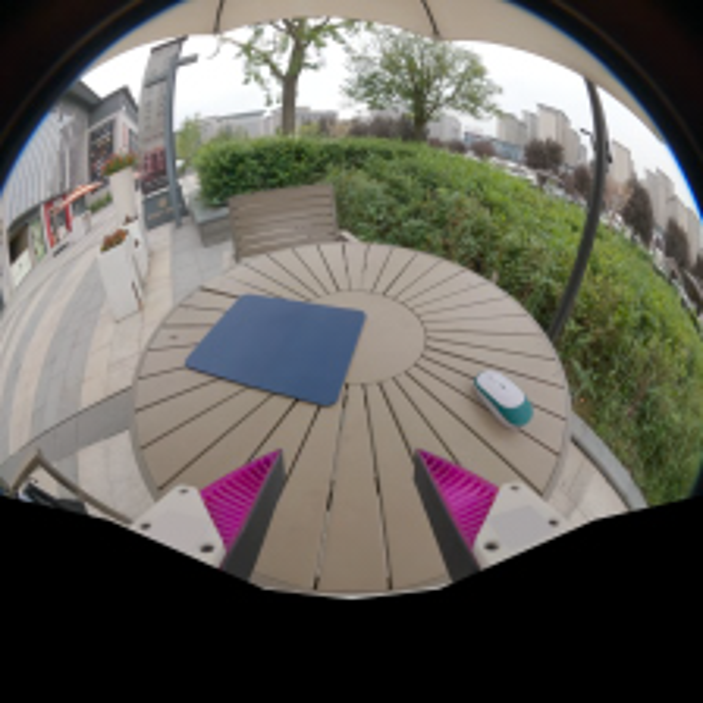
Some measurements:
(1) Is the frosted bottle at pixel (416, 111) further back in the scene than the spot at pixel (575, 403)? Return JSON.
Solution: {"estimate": null}
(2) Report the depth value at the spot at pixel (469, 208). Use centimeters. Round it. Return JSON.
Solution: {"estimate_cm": 170}
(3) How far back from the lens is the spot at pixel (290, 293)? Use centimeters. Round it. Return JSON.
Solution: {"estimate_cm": 55}
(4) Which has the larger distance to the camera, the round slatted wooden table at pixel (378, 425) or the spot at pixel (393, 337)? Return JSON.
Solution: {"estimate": "spot at pixel (393, 337)"}
